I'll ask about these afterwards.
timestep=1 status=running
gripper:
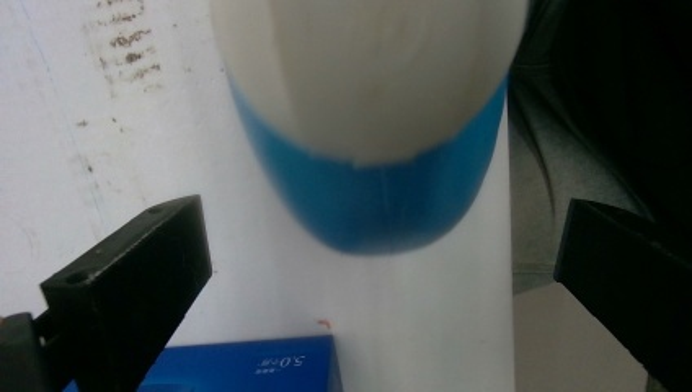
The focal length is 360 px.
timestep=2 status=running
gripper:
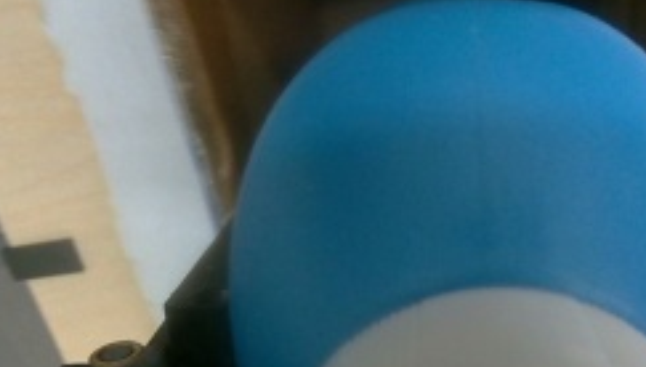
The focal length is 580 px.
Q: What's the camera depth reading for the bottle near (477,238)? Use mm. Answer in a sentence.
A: The z-distance from the camera to the bottle near (477,238) is 75 mm.
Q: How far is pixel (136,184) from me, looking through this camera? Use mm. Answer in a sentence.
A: The camera is separated from pixel (136,184) by 320 mm.
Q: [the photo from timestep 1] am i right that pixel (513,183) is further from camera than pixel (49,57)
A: Yes
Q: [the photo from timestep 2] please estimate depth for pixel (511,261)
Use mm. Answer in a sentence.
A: Looking through the camera, pixel (511,261) is about 73 mm away.
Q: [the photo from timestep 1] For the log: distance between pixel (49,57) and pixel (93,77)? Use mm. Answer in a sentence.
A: Going straight from pixel (49,57) to pixel (93,77) covers 30 mm.
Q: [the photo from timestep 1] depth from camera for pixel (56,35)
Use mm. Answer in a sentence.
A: The camera sees pixel (56,35) at a depth of 231 mm.
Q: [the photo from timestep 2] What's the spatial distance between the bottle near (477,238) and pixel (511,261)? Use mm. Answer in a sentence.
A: As the crow flies, the bottle near (477,238) to pixel (511,261) is 5 mm.
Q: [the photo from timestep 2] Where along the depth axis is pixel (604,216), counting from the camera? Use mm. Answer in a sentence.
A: The distance from the camera to pixel (604,216) is 75 mm.
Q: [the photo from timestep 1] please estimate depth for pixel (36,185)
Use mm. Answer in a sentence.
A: The z-distance from the camera to pixel (36,185) is 258 mm.
